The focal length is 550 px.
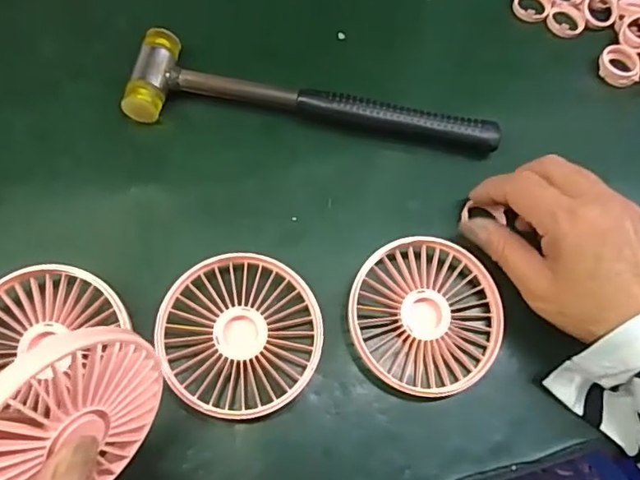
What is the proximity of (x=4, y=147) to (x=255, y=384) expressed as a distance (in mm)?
218

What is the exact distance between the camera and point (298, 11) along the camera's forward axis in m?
0.41

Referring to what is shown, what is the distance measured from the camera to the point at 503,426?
31.0 centimetres

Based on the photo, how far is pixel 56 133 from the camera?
0.36m

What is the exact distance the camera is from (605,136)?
0.39 metres

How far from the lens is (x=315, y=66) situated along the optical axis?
39.7 centimetres

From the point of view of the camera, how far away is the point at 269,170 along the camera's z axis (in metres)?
0.36

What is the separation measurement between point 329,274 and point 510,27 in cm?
24.3

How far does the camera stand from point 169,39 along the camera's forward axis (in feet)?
1.21

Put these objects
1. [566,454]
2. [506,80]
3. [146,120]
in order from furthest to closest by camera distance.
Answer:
[506,80], [146,120], [566,454]

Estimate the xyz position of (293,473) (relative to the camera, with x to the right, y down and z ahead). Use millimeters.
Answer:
(-14, 125, 294)

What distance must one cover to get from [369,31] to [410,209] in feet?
0.48

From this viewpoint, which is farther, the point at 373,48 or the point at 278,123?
the point at 373,48

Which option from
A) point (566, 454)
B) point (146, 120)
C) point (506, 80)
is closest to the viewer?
point (566, 454)

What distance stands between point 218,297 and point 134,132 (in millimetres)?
131

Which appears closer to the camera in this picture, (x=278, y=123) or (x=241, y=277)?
(x=241, y=277)

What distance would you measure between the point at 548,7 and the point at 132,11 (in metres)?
0.31

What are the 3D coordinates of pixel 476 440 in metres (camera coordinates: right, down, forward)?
(0.087, 0.111, 0.306)

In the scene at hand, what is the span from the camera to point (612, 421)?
30.8cm

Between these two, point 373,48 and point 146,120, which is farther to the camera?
point 373,48

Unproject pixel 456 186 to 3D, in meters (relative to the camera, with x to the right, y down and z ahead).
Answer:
(0.090, -0.035, 0.365)

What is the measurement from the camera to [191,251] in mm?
333

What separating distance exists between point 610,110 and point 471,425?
9.77 inches
